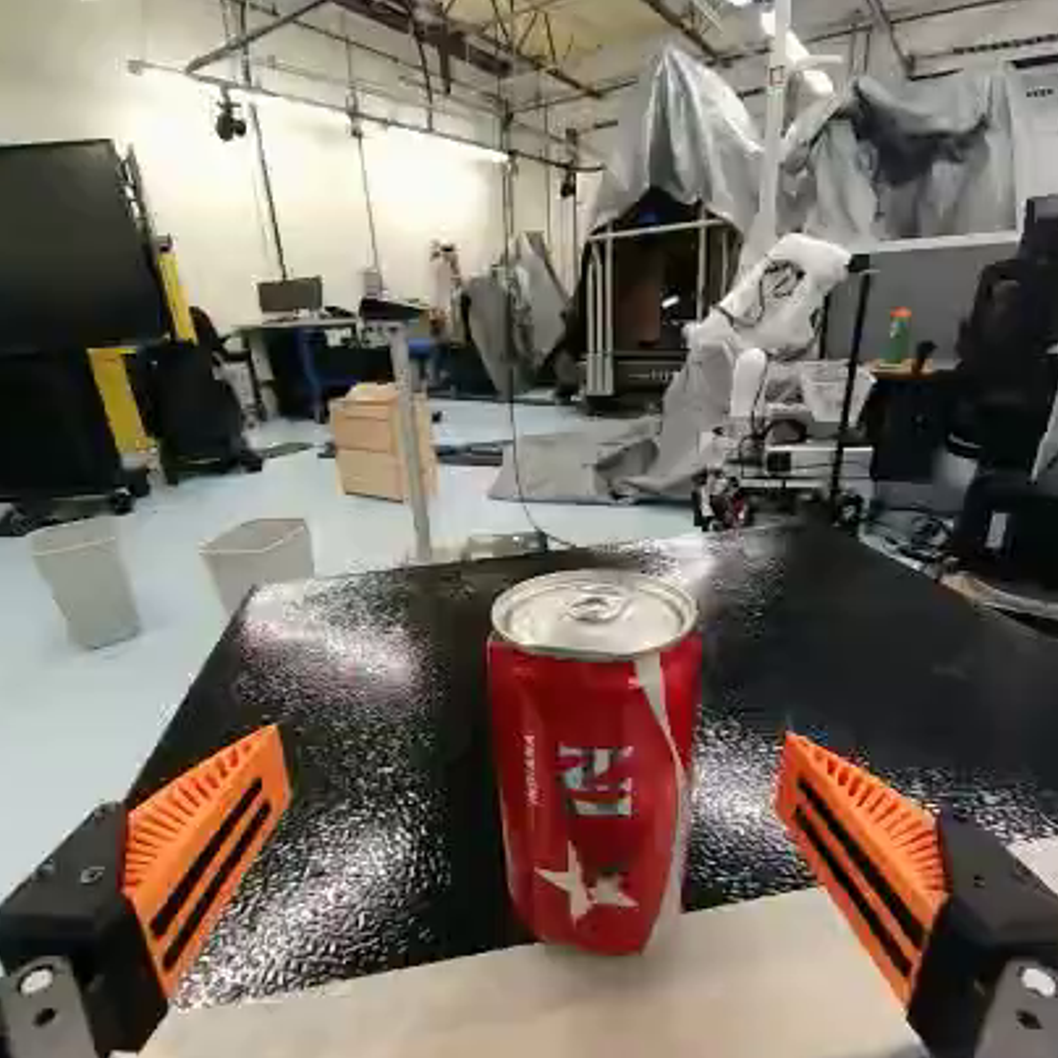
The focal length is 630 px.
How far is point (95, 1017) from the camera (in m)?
0.099
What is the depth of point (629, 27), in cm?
657.6
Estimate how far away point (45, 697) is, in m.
1.881
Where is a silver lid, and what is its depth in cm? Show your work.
Location: (603, 616)
Edges: (493, 615), (695, 615)
Apparent span = 695 - 493 = 202 px
True span ≈ 5.1 cm
Distance = focal length × true span / apparent span = 630 × 5.1 / 202 = 15.9 cm
